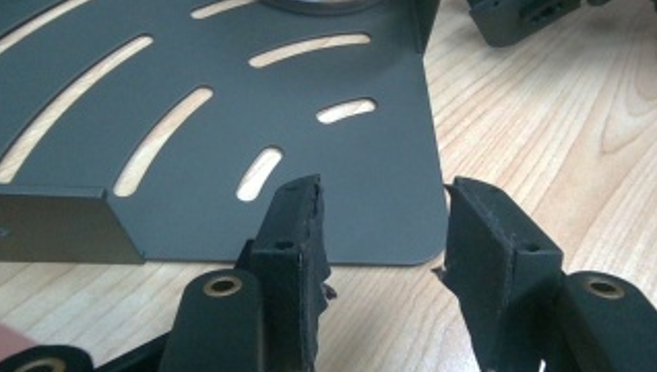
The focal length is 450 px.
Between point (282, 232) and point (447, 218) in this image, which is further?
point (447, 218)

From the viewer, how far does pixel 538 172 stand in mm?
172

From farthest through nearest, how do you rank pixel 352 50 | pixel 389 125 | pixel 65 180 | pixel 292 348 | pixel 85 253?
1. pixel 352 50
2. pixel 389 125
3. pixel 65 180
4. pixel 85 253
5. pixel 292 348

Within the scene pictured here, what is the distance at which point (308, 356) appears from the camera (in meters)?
0.079

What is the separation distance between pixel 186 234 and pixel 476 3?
166 mm

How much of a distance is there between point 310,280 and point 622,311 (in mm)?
50

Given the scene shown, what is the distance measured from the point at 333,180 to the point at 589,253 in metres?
0.094

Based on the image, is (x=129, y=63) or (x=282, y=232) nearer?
(x=282, y=232)

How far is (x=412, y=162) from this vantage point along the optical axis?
6.62 inches

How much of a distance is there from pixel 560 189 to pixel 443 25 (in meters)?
0.098

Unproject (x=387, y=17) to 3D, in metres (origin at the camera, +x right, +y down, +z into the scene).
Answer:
(0.028, -0.080, 0.215)

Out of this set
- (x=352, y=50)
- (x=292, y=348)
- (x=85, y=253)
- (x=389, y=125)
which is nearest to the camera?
(x=292, y=348)

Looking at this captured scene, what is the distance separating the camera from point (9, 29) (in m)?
0.192

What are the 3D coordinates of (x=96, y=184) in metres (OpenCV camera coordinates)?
(-0.078, 0.000, 0.153)

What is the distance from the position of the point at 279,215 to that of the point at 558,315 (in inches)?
2.03

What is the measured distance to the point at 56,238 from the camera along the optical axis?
0.126m

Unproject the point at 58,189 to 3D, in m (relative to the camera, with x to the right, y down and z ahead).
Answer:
(-0.064, 0.001, 0.109)

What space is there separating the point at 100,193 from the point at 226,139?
64 millimetres

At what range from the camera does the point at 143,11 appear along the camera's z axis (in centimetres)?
20.4

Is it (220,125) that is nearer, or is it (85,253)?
(85,253)

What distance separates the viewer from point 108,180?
15.4 cm

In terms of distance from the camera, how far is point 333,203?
156 mm

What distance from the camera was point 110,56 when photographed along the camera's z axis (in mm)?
188
